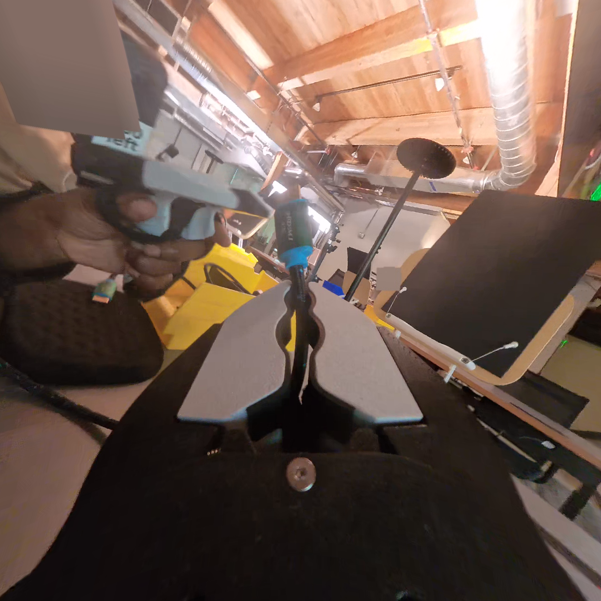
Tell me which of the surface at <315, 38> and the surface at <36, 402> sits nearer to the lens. surface at <36, 402>
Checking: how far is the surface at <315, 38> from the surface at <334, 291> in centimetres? 336.2
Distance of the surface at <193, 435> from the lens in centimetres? 6.0
